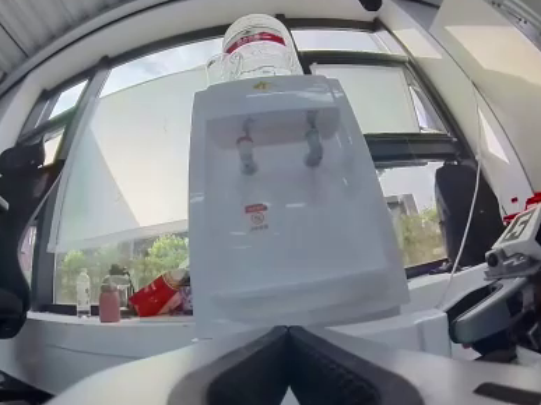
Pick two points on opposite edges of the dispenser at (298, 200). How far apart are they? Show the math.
Actual size: about 29.3 cm
Opposite edges: (188, 213), (380, 192)
Size in pixels = sqrt((380 - 188)^2 + (213 - 192)^2) = 193 px
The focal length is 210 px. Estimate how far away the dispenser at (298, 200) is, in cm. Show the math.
Depth = focal length * actual size / size in pixels = 210 * 29.3 / 193 = 31.9 cm
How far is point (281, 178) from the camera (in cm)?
33.3
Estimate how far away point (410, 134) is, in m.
1.012
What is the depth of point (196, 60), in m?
1.323
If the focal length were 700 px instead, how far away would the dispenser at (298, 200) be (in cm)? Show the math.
Depth = focal length * actual size / size in pixels = 700 * 29.3 / 193 = 106.3 cm
